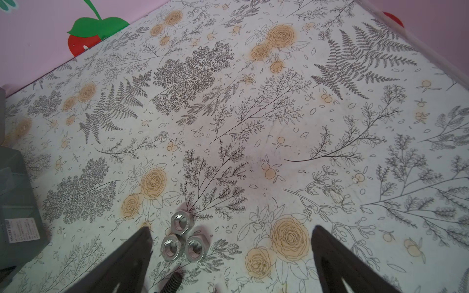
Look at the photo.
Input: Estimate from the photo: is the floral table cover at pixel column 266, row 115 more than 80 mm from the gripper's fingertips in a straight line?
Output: yep
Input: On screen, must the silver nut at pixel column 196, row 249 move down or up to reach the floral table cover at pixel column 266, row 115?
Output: up
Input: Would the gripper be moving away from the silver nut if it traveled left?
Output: nope
